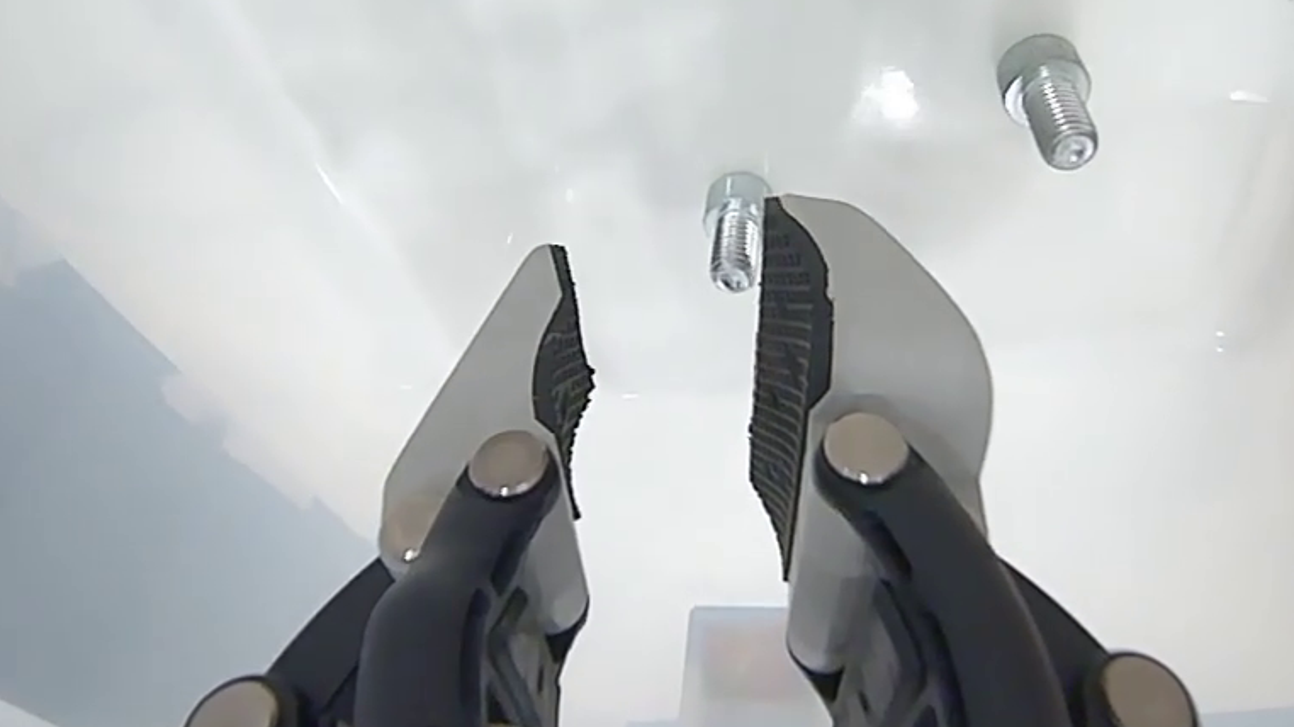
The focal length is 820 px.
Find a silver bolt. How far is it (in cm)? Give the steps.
Location: (1045, 82)
Edges: (1016, 121), (1091, 84)
Size in the image = sqrt((1091 - 1016)^2 + (121 - 84)^2) = 84 px
Actual size ≈ 1.2 cm
Depth = focal length * actual size / size in the image = 820 * 1.2 / 84 = 11.7 cm
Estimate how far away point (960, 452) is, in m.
0.094
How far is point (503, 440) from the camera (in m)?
0.090
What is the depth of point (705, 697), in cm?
14.4
